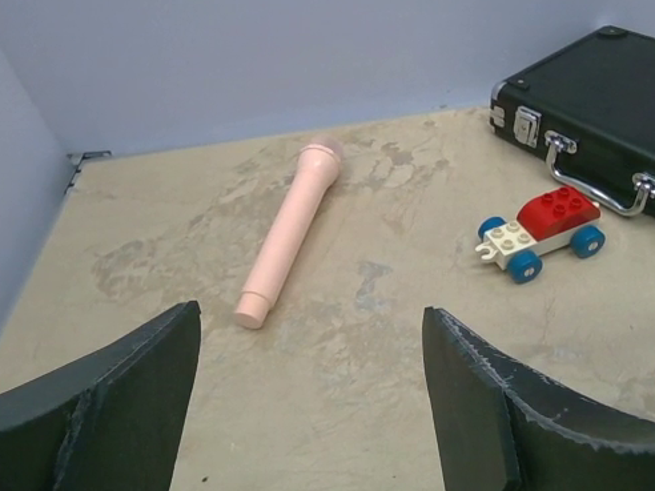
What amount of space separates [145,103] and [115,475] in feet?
2.101

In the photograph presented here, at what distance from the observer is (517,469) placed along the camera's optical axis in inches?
2.92

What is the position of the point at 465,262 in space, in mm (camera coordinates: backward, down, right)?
(-465, 15, 124)

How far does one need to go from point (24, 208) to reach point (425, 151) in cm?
47.4

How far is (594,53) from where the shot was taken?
1.855 feet

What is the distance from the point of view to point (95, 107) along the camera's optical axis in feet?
2.172

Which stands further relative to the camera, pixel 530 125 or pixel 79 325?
pixel 530 125

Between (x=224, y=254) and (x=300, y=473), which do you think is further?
(x=224, y=254)

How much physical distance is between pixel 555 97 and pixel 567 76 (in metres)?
0.047

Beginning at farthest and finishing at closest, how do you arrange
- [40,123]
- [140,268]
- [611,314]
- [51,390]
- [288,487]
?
[40,123] → [140,268] → [611,314] → [288,487] → [51,390]

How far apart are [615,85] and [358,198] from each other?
287mm

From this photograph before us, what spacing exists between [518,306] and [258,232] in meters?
0.260

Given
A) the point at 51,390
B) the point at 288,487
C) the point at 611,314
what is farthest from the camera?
the point at 611,314

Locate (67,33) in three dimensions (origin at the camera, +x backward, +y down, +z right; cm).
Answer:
(-59.6, -24.5, -30.1)

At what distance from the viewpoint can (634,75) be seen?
1.716 feet

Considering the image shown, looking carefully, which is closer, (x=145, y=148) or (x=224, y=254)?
(x=224, y=254)

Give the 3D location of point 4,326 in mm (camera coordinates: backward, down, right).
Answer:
(-497, 77, -306)

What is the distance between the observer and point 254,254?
51.2 cm

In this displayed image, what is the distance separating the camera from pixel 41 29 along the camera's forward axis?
59.2cm

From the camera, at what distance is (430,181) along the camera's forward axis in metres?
0.548

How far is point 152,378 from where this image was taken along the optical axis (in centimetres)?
10.7

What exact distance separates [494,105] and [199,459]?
452 millimetres

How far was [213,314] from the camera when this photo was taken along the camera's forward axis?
467 mm
